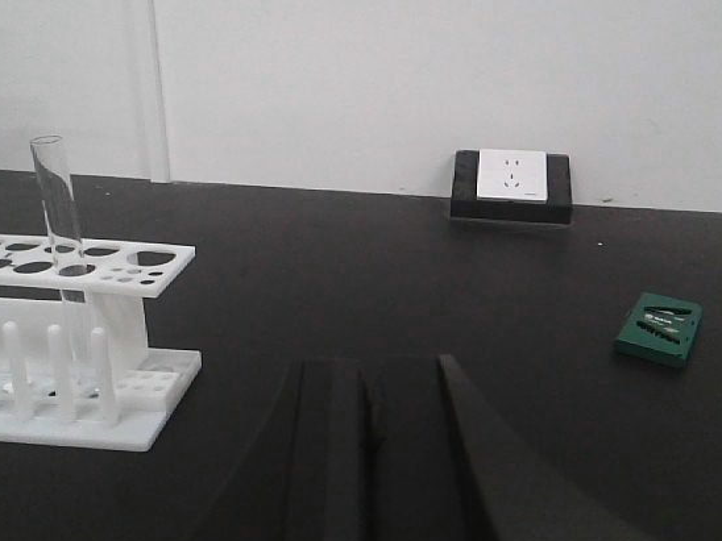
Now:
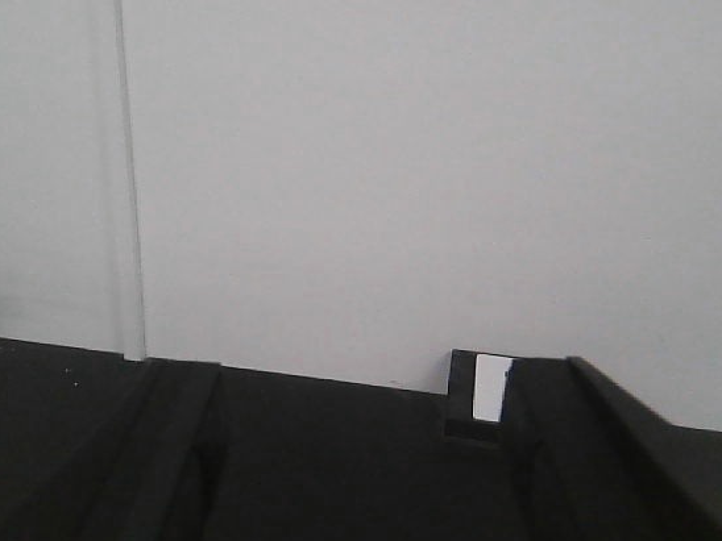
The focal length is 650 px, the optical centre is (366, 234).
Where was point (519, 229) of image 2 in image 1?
[516, 22]
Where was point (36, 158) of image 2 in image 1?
out of view
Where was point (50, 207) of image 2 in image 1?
[76, 34]
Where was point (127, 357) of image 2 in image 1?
[153, 180]
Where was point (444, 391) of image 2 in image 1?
[449, 194]
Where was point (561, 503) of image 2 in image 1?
on the gripper
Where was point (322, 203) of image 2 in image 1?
[330, 11]
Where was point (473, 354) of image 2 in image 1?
[476, 152]
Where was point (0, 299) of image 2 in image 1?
[32, 133]
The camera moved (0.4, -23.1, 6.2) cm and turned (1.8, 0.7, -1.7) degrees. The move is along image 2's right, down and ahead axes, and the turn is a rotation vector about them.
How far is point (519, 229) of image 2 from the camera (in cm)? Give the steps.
In image 1: (516, 22)
Lens distortion: small
With the camera's turn undone = (516, 22) rotated by (-1.8, -0.7, 1.7) degrees = (512, 49)
Parallax in y = 49 - 229 = -180 px
Pixels from centre = 49 - 234 = -185 px
Depth = (focal length * move down - pixels from centre * move ahead) / parallax = (650 * (-23.1) - (-185) * 6.2) / (-180) = (-15015 - (-1147)) / (-180) = -13868 / (-180) = 77.0 cm
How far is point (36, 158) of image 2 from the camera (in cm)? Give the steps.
In image 1: out of view, so can't triangulate
Depth: about 85.4 cm
